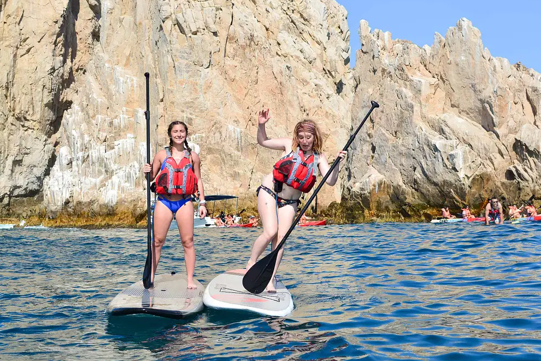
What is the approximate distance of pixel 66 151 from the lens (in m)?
35.8

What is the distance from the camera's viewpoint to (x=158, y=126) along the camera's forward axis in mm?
37038

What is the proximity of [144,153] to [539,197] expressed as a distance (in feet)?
84.9

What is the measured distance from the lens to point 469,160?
30.0 metres

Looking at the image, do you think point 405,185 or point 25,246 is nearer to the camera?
point 25,246

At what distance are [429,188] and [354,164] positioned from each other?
715 cm

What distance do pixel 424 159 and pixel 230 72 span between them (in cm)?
1666

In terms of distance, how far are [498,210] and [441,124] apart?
39.2 ft

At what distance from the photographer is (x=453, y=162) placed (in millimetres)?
29901

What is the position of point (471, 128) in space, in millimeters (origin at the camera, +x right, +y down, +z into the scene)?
(12853, -3331, 31843)

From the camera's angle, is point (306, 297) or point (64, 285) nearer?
point (306, 297)

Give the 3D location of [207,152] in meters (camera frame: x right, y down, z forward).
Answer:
(-4.66, -2.08, 36.75)

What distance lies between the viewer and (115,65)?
126 ft

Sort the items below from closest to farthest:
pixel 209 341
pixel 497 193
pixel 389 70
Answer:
pixel 209 341 < pixel 497 193 < pixel 389 70

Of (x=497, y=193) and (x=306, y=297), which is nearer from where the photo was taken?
(x=306, y=297)

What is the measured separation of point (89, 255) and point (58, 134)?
90.1 ft

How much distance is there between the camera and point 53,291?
6.63 meters

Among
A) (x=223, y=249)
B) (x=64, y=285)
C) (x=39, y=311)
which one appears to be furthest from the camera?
(x=223, y=249)

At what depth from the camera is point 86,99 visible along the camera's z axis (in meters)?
37.1

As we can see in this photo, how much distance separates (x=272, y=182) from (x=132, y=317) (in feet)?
6.99

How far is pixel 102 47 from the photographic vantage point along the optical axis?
126 feet

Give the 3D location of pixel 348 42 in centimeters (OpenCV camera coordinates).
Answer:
(790, -1394, 5051)

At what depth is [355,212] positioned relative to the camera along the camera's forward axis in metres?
33.3
